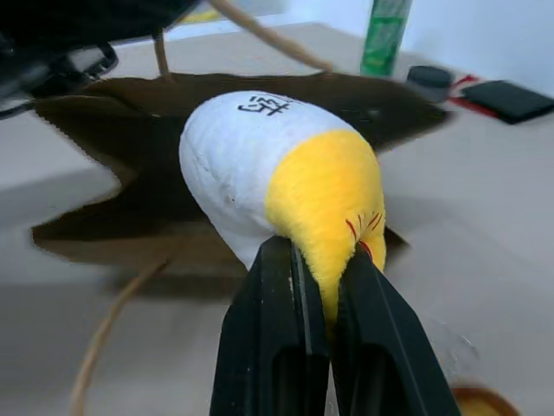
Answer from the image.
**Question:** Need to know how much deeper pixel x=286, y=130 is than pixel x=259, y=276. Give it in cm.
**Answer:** 2.8 cm

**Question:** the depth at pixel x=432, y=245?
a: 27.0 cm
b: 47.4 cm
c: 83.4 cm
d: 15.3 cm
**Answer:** a: 27.0 cm

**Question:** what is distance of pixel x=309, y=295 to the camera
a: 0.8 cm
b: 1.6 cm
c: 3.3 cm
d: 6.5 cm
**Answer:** d: 6.5 cm

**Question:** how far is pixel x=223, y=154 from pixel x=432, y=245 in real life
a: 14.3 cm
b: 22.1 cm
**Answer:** b: 22.1 cm

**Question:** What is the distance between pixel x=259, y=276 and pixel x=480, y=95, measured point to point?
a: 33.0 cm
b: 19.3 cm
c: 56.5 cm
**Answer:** c: 56.5 cm

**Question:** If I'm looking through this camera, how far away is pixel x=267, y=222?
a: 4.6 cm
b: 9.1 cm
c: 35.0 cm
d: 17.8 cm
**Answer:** b: 9.1 cm

